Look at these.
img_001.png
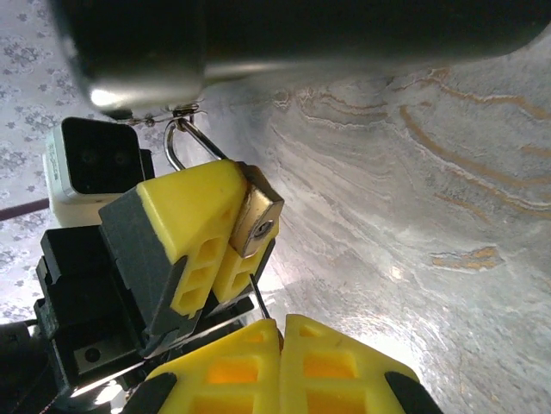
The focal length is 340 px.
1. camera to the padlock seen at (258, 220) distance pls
Somewhere near 12.6cm.
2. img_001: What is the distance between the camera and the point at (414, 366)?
13.0cm from the camera.
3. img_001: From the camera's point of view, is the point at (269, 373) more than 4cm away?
yes
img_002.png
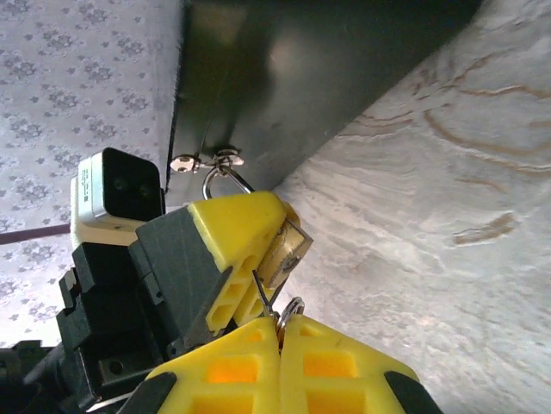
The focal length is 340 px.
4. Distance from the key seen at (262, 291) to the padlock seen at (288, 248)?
I get 2.4cm.
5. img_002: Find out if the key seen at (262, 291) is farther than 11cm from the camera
yes
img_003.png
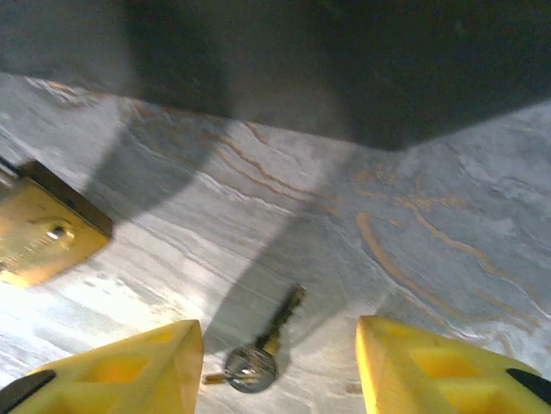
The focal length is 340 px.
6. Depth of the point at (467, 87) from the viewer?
It's about 9.3cm away.
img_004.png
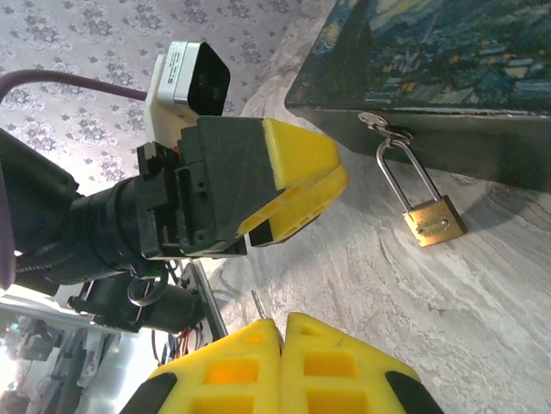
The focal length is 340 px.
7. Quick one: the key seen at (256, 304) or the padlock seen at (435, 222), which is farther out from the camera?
The farther one is the key.
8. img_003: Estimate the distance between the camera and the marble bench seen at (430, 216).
The marble bench seen at (430, 216) sits about 9.5cm away.
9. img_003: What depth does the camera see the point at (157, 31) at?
Somewhere near 9.2cm.
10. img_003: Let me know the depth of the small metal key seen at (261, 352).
Close to 9.4cm.
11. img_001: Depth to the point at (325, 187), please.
16.2cm, roughly.
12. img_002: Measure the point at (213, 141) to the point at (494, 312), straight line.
Close to 12.8cm.
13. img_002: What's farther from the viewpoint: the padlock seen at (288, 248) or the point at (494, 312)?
Probably the padlock seen at (288, 248).
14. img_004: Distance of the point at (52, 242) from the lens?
The point at (52, 242) sits about 18.9cm away.
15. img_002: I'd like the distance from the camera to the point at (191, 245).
Somewhere near 14.1cm.
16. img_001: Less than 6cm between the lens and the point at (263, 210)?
no
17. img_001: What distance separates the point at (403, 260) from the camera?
About 12.2cm from the camera.
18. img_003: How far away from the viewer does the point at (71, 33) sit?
About 9.2cm.
